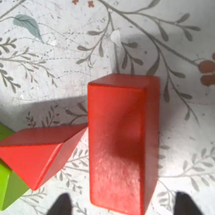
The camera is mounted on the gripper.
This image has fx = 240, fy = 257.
**Question:** Compare the red wedge located at (36, 155) with the red brick located at (121, 143): which one is closer to the camera?
**Answer:** red brick

**Question:** Does the camera see pixel (39, 108) at a greater distance than pixel (170, 159)? Return a boolean.
**Answer:** true

**Question:** Estimate the distance from the camera to pixel (103, 146). Give it in cm. Number only.
**Answer:** 11.9

**Question:** how far is the red wedge located at (36, 155) from the red brick located at (121, 143) in real life
Give it in cm. Number only.
**Answer:** 5.4

**Question:** What's farther from the viewpoint: pixel (161, 131) or pixel (198, 37)?
**Answer:** pixel (161, 131)

